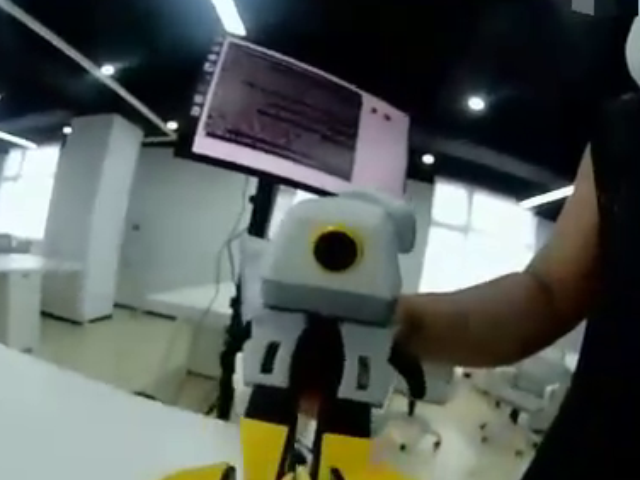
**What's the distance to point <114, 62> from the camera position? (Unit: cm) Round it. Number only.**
287

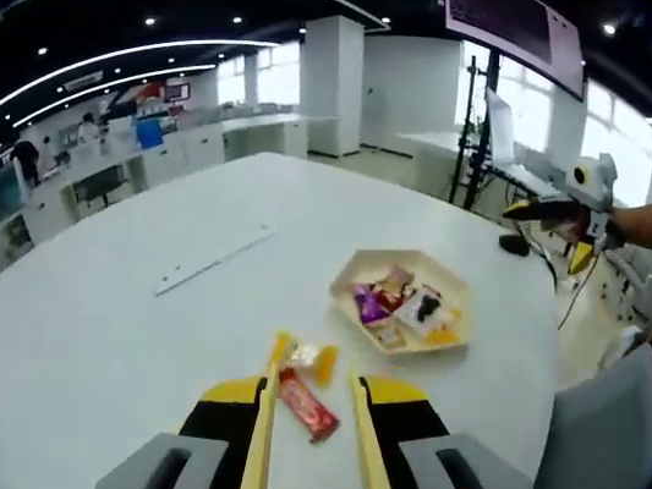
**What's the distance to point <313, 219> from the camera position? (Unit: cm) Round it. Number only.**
58

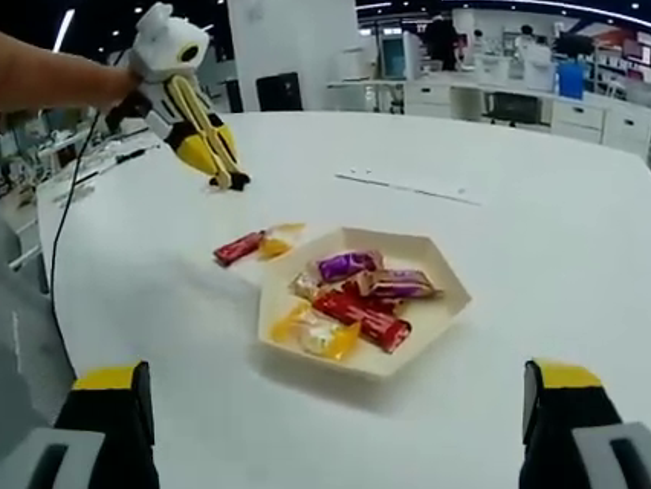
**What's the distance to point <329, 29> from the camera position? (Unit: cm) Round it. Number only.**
277

